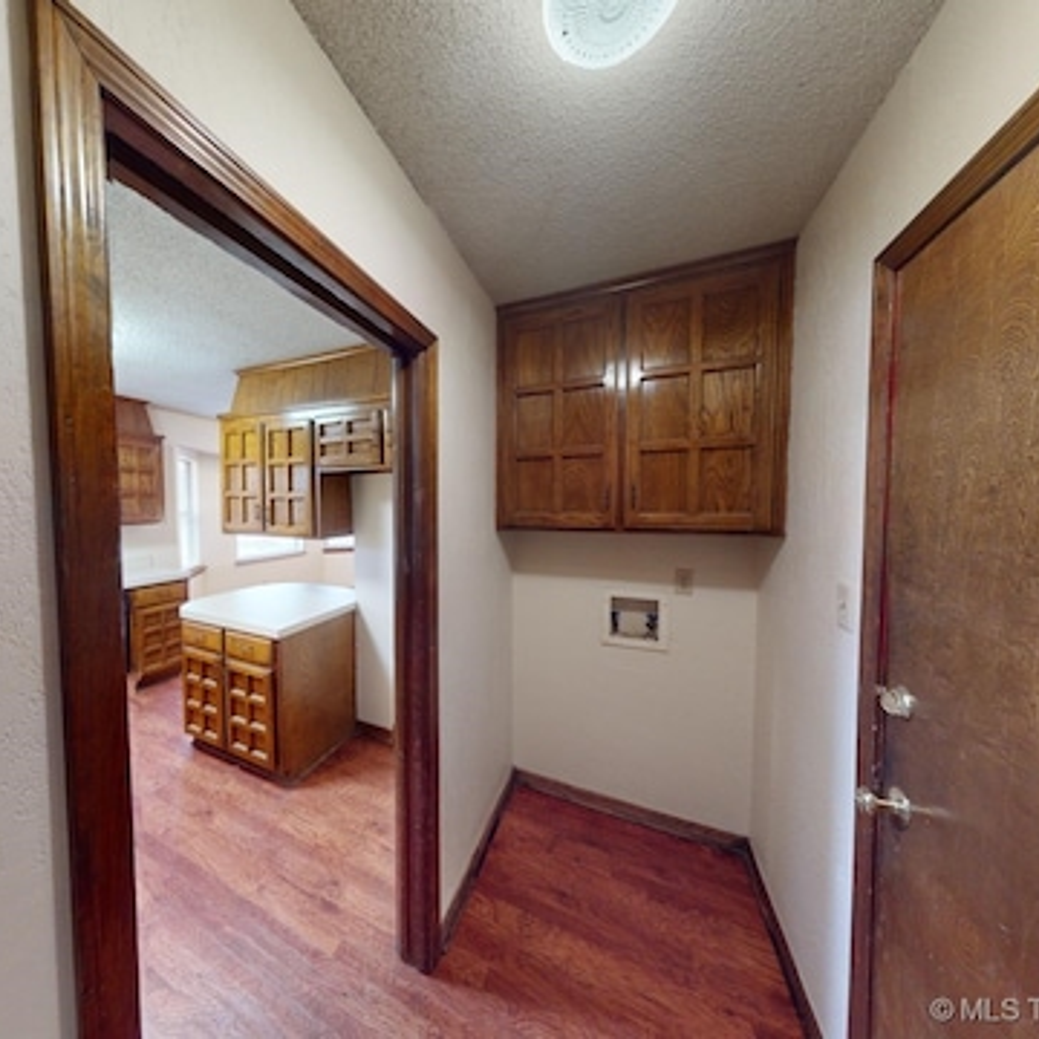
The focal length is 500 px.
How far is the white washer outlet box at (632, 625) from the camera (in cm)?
208.7
